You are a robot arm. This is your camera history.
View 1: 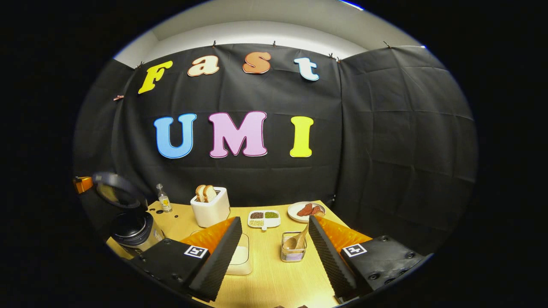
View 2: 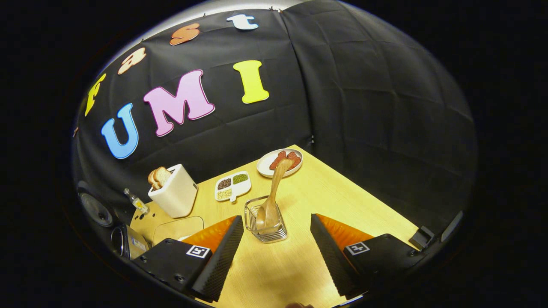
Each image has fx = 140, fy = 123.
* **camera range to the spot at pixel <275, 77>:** 72.0 cm
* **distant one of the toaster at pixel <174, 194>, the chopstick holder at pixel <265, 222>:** the toaster
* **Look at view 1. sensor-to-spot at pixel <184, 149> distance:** 73.3 cm
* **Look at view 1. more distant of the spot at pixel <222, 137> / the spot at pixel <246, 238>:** the spot at pixel <222, 137>
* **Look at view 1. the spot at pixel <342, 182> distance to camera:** 102.5 cm
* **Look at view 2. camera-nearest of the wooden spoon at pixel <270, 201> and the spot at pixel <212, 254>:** the spot at pixel <212, 254>
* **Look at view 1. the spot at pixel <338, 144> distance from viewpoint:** 101.9 cm
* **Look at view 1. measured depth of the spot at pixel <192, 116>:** 72.0 cm
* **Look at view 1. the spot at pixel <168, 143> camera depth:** 69.2 cm
